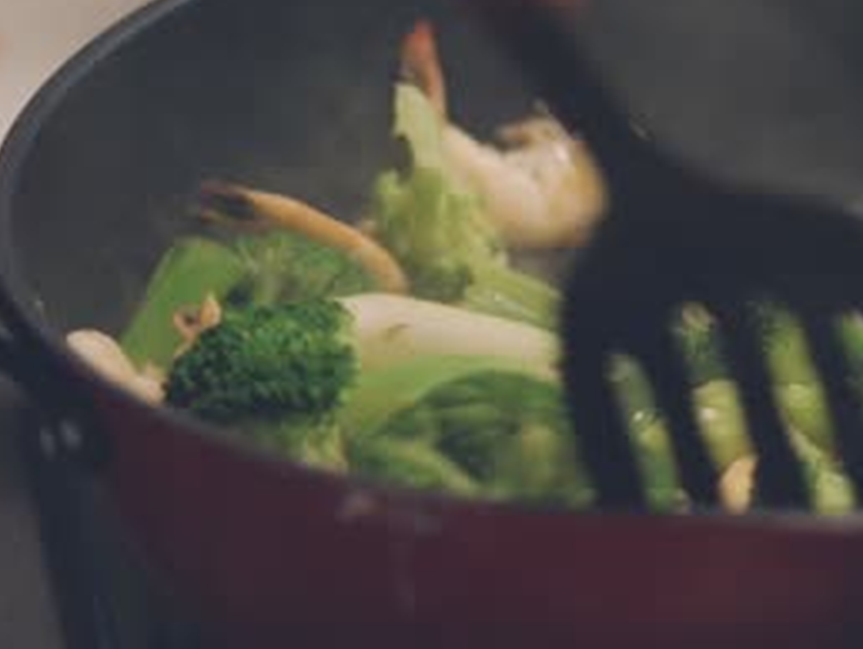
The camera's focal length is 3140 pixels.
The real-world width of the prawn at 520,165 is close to 0.026 meters.
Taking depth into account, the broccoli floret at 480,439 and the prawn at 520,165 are 0.138 meters apart.
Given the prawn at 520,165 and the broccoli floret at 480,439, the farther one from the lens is the prawn.
